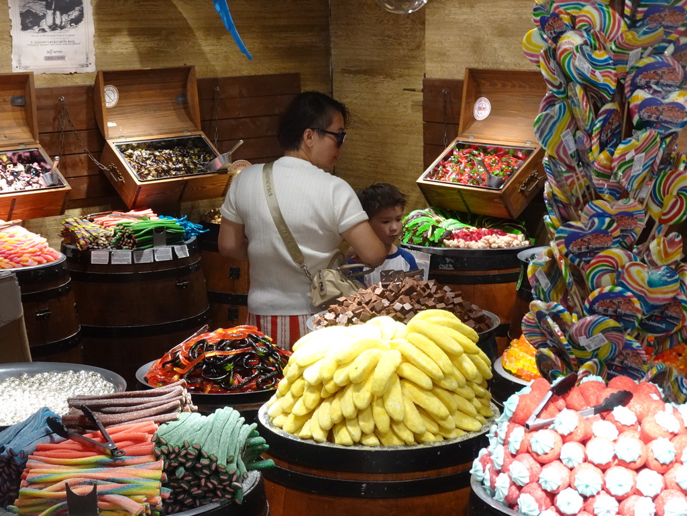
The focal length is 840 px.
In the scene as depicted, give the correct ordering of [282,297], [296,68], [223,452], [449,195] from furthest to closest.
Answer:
[296,68], [449,195], [282,297], [223,452]

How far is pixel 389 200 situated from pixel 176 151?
224 centimetres

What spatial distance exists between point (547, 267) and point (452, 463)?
0.60 metres

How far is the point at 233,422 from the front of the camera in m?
2.12

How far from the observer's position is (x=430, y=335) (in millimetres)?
2338

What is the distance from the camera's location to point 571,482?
68.6 inches

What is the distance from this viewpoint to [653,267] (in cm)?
216

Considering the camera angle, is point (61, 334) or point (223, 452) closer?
point (223, 452)

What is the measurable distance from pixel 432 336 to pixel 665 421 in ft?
2.31

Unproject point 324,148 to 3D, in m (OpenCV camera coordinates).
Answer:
(-0.09, -0.49, 3.75)

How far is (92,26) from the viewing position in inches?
228

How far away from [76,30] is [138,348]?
237 centimetres

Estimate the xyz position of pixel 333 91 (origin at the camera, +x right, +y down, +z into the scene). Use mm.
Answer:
(-83, -1411, 7105)

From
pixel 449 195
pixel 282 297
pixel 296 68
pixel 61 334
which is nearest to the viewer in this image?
pixel 282 297

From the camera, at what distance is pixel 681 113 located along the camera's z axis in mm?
2033

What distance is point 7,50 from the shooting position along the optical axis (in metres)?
5.45

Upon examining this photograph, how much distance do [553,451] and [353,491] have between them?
0.60m

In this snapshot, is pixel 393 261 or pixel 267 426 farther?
pixel 393 261

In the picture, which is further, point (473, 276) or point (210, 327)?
point (210, 327)

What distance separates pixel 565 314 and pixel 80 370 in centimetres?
182

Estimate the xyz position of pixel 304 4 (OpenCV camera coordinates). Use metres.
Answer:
(-0.32, -2.09, 6.90)

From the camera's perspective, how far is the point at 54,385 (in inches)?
118

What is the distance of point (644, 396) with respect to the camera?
6.21ft
